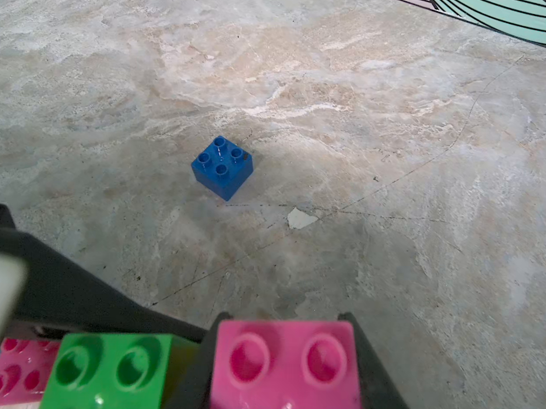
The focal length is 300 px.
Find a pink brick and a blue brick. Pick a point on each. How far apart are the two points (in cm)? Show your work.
Pink brick: pixel (286, 365), depth ≈ 6.4 cm
Blue brick: pixel (222, 165), depth ≈ 21.1 cm
Offset across the image ≈ 5.7 cm
Depth offset = 21.1 - 6.4 = 14.7 cm
Distance = √(offset across the image² + depth offset²) = √(5.7² + 14.7²) = 15.8 cm
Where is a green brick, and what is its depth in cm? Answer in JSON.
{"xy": [117, 375], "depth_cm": 7.4}
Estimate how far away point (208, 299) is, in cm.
18.0
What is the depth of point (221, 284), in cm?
18.5
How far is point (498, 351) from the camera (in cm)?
17.1
